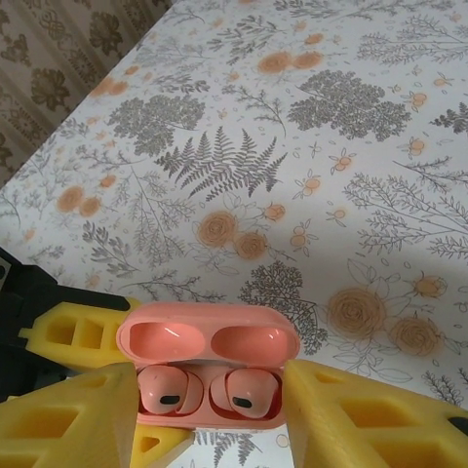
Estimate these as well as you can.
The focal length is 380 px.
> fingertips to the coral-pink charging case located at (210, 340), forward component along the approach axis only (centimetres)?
approximately 2.8 cm
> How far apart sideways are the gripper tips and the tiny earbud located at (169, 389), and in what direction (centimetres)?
left 1.3 cm
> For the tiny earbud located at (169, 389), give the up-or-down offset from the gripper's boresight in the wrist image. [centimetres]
down 2.3 cm
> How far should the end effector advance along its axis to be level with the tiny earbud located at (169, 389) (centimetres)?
approximately 1.8 cm
